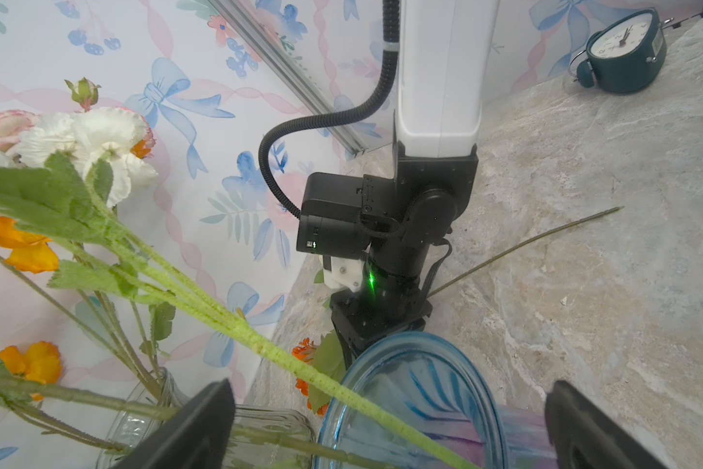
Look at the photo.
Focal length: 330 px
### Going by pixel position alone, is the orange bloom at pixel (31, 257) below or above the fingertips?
The orange bloom at pixel (31, 257) appears above the fingertips in the 2D image.

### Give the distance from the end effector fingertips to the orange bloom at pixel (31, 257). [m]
It measures 0.326 metres.

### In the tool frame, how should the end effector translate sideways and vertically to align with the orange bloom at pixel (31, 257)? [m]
You'd move 0.282 metres to the left and 0.059 metres down.

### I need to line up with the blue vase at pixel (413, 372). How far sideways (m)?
0.013 metres to the right, more or less.

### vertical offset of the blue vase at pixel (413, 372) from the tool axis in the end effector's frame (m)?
For the arm to point straight at the blue vase at pixel (413, 372), its up/down shift in gripper coordinates is 0.067 metres down.

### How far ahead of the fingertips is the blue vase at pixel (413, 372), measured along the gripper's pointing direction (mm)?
59 millimetres forward.

